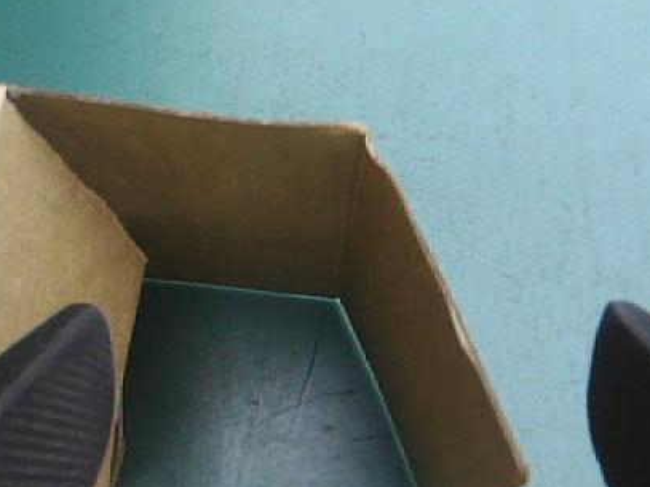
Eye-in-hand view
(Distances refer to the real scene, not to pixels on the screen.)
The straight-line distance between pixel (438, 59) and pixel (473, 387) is 24.7 cm.
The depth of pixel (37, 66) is 43.7 cm.
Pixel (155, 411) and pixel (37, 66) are 20.3 cm apart.
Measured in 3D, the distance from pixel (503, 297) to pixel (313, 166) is 17.2 cm.
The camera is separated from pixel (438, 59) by 45.3 cm.
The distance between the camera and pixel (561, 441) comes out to 37.8 cm.
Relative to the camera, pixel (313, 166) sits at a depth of 26.7 cm.
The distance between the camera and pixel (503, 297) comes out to 40.1 cm.
